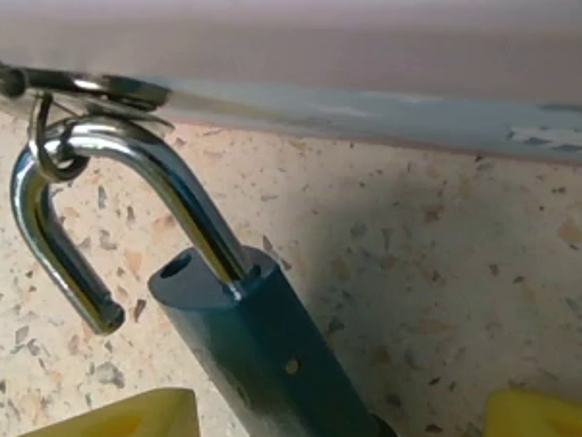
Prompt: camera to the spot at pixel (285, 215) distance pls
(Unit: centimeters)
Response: 11.3 cm

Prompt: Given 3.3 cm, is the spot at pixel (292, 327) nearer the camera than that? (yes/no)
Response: No

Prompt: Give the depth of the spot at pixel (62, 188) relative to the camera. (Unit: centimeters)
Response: 13.5 cm

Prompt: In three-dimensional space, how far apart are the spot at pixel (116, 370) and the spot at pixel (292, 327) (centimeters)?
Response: 5.4 cm

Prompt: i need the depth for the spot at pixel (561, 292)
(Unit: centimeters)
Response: 9.4 cm

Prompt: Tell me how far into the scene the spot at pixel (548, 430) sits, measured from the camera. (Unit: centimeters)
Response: 7.9 cm

